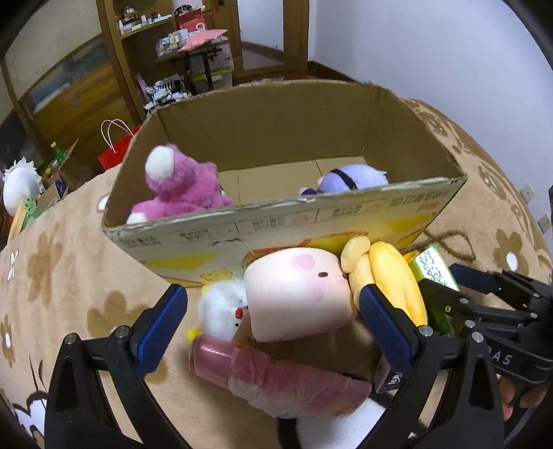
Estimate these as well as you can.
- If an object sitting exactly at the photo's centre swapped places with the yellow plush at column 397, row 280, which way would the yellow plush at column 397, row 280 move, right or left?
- left
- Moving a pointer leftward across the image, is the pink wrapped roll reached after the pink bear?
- no
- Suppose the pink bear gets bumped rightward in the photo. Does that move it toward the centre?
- yes
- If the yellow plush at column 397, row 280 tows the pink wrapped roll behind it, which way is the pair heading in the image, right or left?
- right
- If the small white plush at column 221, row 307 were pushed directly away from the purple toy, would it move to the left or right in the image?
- left
